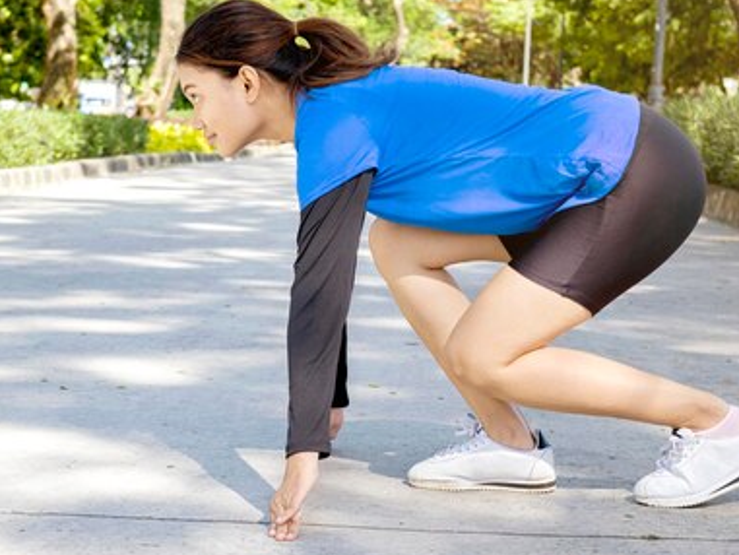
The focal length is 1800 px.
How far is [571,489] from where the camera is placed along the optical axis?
475cm

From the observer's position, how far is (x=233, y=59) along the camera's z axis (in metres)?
4.12

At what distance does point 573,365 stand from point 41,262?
6.73 meters

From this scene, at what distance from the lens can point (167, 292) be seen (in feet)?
30.3

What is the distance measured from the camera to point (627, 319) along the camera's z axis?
878cm

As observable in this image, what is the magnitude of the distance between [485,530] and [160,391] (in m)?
2.17

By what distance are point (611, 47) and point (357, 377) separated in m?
40.1

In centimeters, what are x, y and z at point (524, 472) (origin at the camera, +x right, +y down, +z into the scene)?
(40, 50, 464)

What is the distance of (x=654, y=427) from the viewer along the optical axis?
5.68 meters

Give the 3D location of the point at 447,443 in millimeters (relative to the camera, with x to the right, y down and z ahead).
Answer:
(232, 496, 5368)

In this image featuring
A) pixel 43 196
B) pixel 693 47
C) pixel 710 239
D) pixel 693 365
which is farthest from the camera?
pixel 693 47

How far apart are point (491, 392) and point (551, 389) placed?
0.49 ft

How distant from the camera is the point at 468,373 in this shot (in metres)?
4.29

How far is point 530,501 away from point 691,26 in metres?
37.7

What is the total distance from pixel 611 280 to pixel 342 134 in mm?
747

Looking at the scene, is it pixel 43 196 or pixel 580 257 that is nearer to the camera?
pixel 580 257

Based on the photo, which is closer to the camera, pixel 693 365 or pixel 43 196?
pixel 693 365

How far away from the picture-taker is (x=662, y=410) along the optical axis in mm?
4421

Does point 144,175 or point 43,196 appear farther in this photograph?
point 144,175

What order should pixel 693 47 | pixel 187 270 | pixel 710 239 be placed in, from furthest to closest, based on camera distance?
1. pixel 693 47
2. pixel 710 239
3. pixel 187 270

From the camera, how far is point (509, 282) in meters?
4.24

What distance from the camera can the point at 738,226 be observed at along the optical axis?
16679mm

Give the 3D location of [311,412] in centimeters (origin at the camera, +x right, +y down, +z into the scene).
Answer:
(-13, 30, 403)
